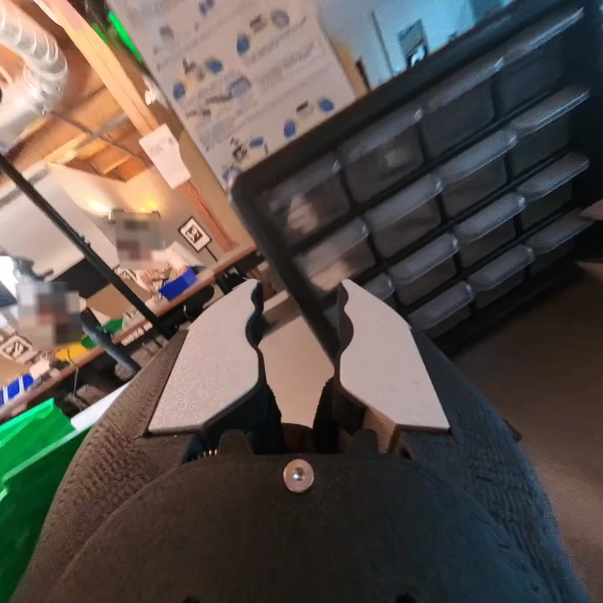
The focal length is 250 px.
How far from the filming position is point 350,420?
0.238ft

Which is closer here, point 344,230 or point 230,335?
point 230,335

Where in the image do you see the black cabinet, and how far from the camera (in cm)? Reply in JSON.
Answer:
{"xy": [261, 209], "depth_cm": 15.7}

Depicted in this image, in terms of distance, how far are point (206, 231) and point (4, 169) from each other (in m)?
1.62

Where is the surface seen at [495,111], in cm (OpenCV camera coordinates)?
(13.5, -13.3, 17.7)

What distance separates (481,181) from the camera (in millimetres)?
191

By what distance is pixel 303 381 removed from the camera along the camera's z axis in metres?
0.31

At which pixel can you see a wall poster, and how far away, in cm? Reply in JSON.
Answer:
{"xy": [254, 65], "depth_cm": 42.9}

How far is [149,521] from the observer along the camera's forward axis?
1.71 inches

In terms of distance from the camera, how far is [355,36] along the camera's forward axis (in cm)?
381.7

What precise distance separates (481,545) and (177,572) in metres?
0.05

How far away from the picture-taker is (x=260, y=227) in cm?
15.9

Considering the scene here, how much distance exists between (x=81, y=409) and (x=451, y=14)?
23.445 ft

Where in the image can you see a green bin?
(26, 457)

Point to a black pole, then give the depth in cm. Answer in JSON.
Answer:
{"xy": [81, 248], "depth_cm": 124.2}

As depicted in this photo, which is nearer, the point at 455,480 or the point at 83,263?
the point at 455,480

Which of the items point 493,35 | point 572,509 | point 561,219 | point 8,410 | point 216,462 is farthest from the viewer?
point 8,410

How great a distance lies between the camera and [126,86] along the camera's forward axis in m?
2.10

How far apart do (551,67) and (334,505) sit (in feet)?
0.95

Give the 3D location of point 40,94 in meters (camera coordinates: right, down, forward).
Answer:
(-2.310, -1.838, 2.241)

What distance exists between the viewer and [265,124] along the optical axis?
442mm
